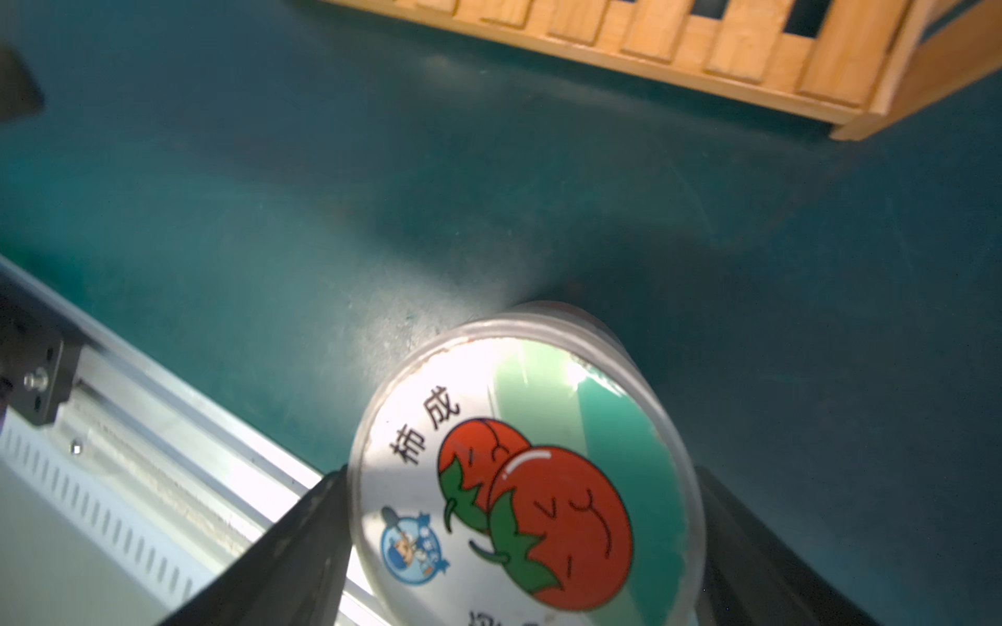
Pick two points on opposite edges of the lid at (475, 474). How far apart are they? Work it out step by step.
Physical size ≈ 8.1 cm
Endpoints: (350, 474), (693, 474)
Size in the image = 693 − 350 = 343 px
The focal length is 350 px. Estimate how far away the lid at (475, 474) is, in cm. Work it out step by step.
Depth = focal length × physical size / size in the image = 350 × 8.1 / 343 = 8.3 cm
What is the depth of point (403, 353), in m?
0.184
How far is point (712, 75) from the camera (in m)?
0.135
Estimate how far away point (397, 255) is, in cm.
18.4
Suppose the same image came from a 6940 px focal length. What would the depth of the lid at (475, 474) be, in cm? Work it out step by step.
Depth = focal length × physical size / size in the image = 6940 × 8.1 / 343 = 163.9 cm
